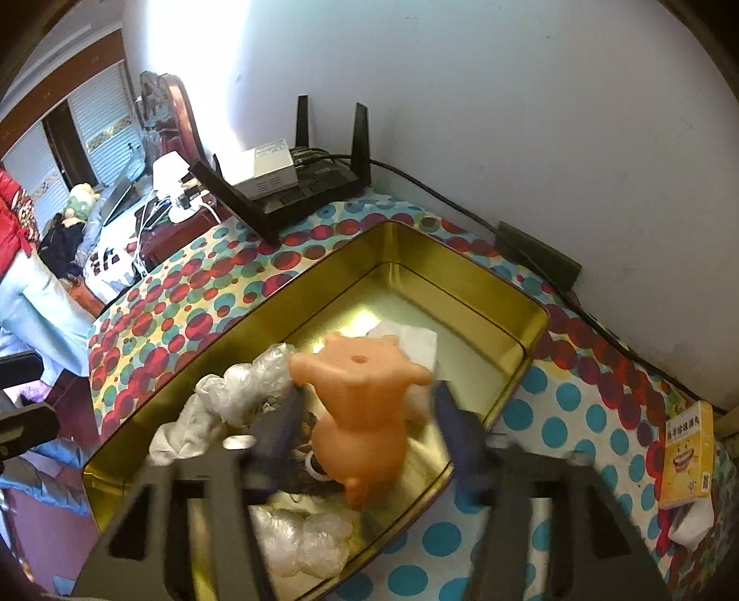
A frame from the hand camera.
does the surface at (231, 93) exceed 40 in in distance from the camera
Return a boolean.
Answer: False
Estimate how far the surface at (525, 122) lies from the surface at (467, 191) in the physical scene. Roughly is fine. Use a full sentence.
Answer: The distance of the surface at (467, 191) from the surface at (525, 122) is about 4 in.
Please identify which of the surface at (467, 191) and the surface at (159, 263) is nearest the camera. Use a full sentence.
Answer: Between the surface at (467, 191) and the surface at (159, 263), the lens is nearest to the surface at (467, 191).
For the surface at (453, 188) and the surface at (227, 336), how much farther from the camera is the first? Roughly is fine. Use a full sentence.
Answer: Relative to the surface at (227, 336), the surface at (453, 188) is further back by 5 in.
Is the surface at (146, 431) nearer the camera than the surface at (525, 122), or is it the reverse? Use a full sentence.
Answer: Checking the surface at (146, 431) against the surface at (525, 122), the one with less depth is the surface at (146, 431).
